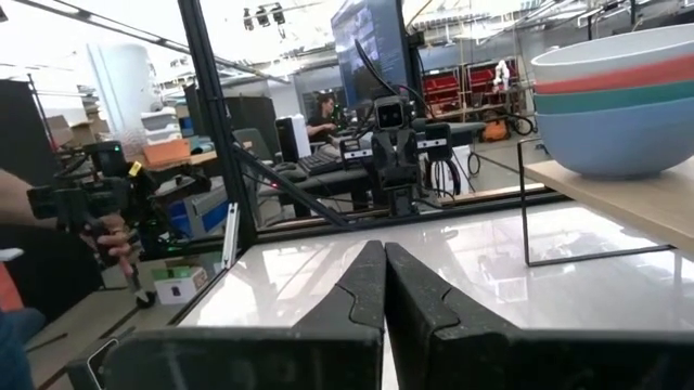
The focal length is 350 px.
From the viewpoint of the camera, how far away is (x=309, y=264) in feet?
2.30

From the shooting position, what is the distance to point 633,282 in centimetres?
45.3

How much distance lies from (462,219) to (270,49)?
444.8cm

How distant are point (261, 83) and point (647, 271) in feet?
15.59

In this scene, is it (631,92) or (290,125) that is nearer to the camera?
(631,92)

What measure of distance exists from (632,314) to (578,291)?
0.06 m

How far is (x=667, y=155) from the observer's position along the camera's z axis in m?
0.32

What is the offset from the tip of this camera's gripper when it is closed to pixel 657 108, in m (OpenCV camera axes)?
(0.250, -0.094, 0.184)

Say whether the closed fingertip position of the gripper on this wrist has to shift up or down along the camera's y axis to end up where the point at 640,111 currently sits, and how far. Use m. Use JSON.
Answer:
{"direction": "up", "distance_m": 0.093}

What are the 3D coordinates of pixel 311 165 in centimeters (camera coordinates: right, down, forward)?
(-16.0, -13.5, 146.9)

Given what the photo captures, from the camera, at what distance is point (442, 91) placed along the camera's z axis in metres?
4.65

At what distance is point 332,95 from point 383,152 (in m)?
4.04

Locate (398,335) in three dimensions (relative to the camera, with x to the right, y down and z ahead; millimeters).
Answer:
(12, 33, 82)

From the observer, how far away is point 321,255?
2.423 ft

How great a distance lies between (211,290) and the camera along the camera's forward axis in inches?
26.03

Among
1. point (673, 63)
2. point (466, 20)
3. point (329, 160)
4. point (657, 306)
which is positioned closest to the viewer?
point (673, 63)

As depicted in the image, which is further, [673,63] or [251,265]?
[251,265]

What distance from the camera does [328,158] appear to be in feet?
4.85

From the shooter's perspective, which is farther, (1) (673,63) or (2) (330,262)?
(2) (330,262)

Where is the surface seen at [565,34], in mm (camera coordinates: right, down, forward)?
(2763, -2093, 4421)

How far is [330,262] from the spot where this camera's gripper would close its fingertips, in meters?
0.60

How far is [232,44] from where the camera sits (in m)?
4.49

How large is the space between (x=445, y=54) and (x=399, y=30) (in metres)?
3.40

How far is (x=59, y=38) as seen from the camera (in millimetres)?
3236

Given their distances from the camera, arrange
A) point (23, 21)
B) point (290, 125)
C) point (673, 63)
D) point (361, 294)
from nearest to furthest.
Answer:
point (361, 294)
point (673, 63)
point (290, 125)
point (23, 21)

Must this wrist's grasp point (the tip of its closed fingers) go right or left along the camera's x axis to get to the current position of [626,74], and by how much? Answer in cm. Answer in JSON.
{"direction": "right", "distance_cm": 22.8}

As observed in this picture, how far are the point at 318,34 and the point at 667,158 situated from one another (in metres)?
4.77
